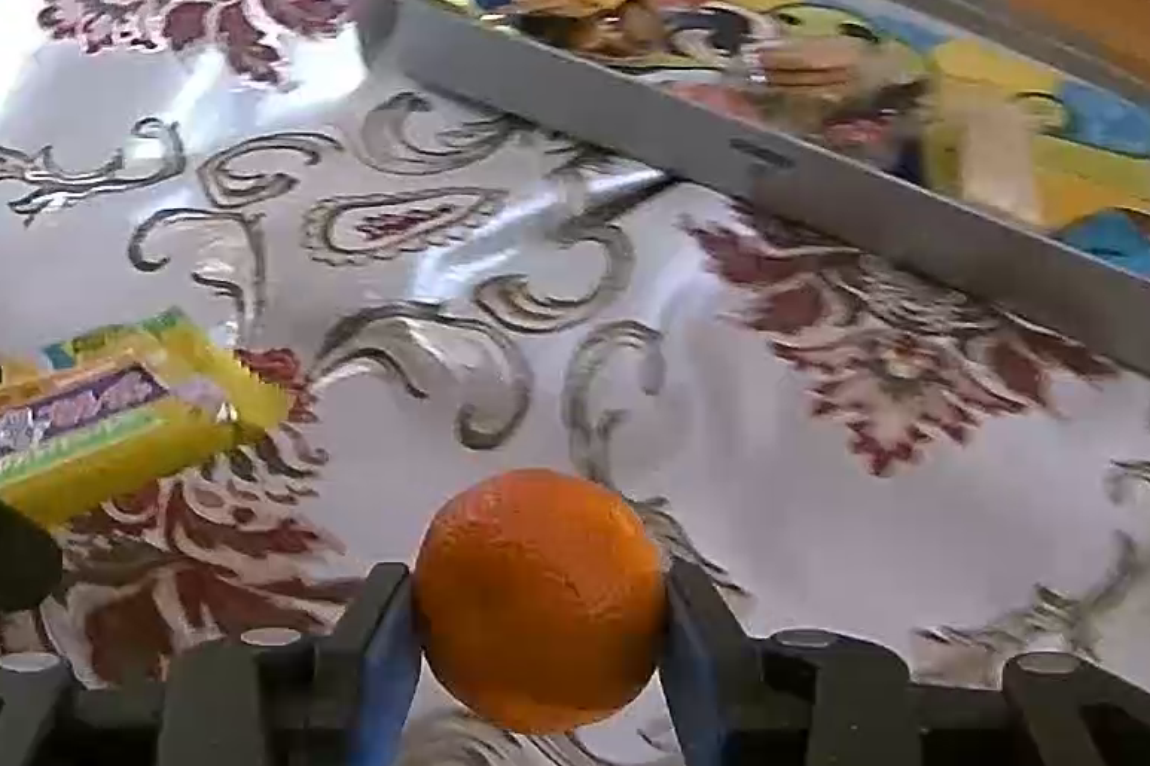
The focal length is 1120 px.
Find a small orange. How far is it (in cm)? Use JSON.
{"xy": [539, 600], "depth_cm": 13.0}
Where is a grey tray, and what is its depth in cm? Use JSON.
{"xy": [763, 173], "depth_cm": 41.2}
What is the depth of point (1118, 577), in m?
0.312
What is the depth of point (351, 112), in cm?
47.0
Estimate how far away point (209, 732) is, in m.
0.078
